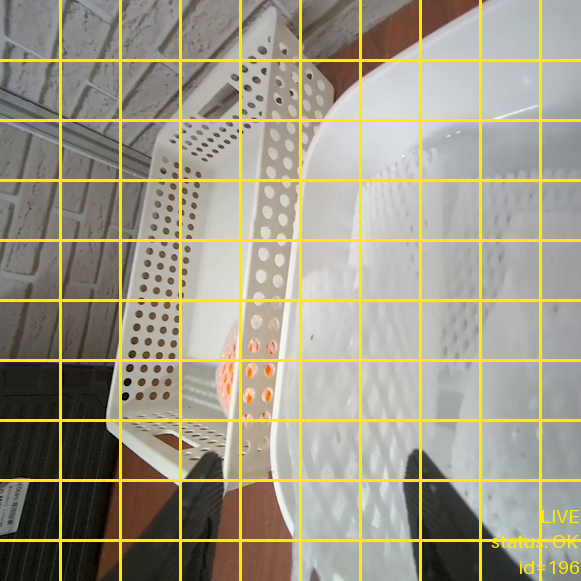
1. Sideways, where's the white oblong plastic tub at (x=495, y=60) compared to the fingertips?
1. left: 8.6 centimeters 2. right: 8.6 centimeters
2
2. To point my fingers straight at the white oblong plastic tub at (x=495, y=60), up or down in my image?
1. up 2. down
1
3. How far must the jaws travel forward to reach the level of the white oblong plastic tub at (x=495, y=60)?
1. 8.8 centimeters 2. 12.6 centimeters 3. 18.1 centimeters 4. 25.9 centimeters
2
